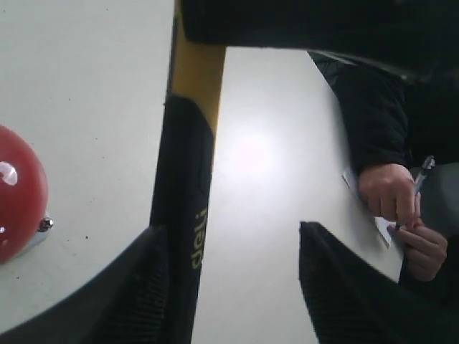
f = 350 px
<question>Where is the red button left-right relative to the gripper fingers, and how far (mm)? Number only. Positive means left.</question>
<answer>+109</answer>
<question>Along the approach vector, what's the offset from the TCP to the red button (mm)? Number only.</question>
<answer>70</answer>
